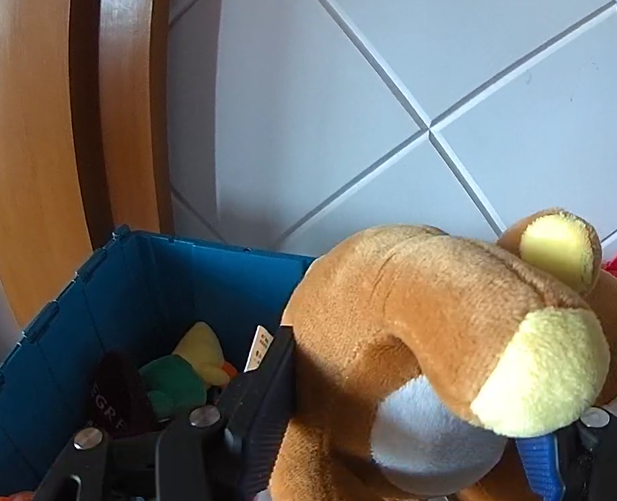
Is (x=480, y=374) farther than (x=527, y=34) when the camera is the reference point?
No

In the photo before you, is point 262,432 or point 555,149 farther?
point 555,149

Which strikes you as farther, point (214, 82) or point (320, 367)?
point (214, 82)

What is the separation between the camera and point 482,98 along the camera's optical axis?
594 millimetres

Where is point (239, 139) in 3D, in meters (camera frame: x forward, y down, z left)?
(0.675, -0.184, 0.121)

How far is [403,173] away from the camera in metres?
0.677

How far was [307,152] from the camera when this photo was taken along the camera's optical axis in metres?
0.677

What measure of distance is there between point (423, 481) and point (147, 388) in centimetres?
48.5

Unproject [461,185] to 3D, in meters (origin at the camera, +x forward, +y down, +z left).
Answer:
(0.678, -0.113, -0.264)

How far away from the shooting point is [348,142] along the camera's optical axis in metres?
0.660

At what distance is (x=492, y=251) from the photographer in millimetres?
84

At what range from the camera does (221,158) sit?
2.283ft

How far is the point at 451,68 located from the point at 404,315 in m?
0.609

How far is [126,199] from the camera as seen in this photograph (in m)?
0.628

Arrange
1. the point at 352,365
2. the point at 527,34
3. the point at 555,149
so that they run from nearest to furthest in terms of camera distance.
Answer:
the point at 352,365 → the point at 527,34 → the point at 555,149

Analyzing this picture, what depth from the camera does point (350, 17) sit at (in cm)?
55.6

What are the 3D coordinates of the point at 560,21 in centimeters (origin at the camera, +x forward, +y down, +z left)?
(50.4, -37.7, -39.2)

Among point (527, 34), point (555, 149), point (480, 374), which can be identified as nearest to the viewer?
point (480, 374)

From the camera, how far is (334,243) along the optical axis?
0.760 meters

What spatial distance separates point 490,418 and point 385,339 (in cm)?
3.2

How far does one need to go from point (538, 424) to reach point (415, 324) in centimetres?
3.3

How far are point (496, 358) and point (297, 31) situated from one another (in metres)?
0.624

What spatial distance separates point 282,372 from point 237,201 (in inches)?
25.88
